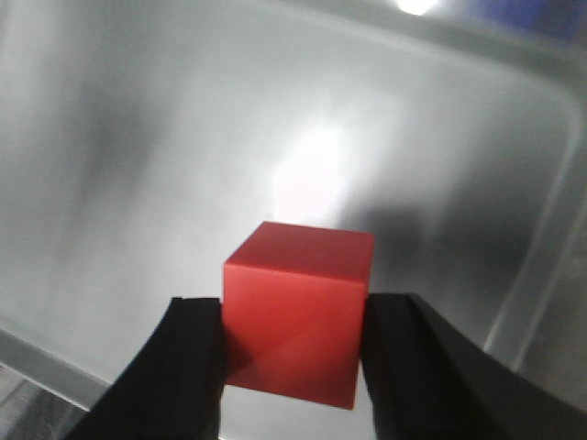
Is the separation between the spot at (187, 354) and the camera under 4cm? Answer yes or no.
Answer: No.
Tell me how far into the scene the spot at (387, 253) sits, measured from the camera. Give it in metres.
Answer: Around 0.216m.
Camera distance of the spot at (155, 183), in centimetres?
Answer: Around 24.3cm.
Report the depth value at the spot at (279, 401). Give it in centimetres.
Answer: Around 23.7cm.
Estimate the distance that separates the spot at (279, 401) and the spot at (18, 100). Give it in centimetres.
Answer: Around 22.0cm.
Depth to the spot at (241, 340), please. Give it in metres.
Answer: Around 0.111m.
